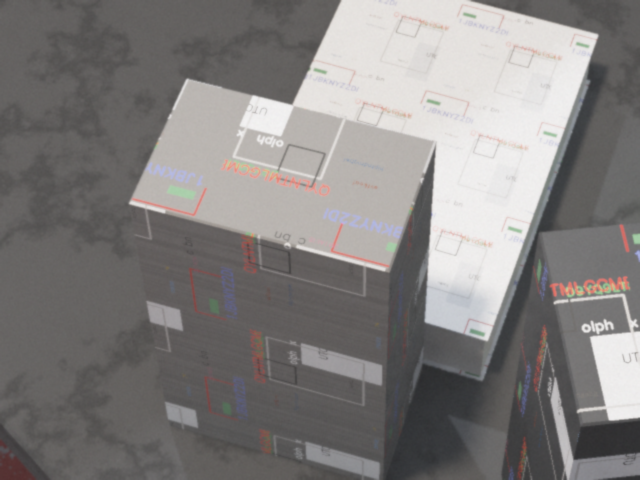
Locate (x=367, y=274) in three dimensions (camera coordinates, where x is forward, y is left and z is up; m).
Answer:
(0.619, -0.017, -0.012)

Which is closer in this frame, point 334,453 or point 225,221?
point 225,221

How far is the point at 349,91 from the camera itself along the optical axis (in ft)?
2.714

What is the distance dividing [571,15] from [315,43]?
0.427ft

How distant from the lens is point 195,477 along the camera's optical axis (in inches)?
29.84

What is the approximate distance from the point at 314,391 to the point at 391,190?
108mm

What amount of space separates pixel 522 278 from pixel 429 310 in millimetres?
69

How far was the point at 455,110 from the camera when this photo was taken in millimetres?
820

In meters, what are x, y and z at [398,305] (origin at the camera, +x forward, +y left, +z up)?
(0.657, -0.029, -0.024)

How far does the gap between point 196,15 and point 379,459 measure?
27.8 cm

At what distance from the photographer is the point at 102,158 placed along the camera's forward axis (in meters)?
0.852

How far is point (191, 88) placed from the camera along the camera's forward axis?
0.659 m

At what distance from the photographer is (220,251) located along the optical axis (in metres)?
0.638

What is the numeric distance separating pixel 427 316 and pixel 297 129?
0.144 metres

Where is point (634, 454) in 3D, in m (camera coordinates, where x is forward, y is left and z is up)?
(0.582, -0.103, -0.070)

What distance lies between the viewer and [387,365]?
67.0cm

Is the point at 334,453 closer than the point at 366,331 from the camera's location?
No

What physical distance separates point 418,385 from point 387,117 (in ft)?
0.415

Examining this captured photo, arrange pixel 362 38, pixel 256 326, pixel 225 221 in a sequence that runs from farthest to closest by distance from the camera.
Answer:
1. pixel 362 38
2. pixel 256 326
3. pixel 225 221

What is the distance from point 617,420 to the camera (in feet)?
1.843

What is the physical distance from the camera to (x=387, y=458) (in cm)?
74.4

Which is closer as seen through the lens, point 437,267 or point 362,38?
point 437,267

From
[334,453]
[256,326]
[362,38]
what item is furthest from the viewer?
[362,38]
